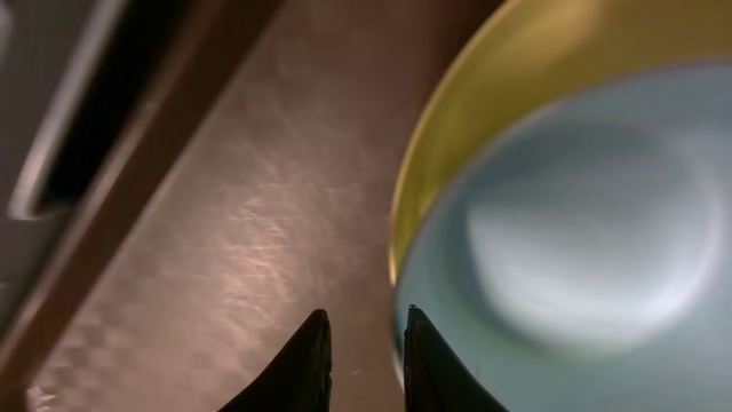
[request] If the gripper moves 100 mm in the direction it points, is it still short of the bowl seen at (572,252), or not?
[reply] No.
[request] How far apart are the fingertips and the plate seen at (515,70) (mm)?
[reply] 91 mm.
[request] The bowl seen at (572,252) is to the right of the end effector, true?
[reply] Yes.
[request] What's the image-vertical offset of the bowl seen at (572,252) from the gripper's line in the wrist camera (mm)?
[reply] Up by 3 mm.
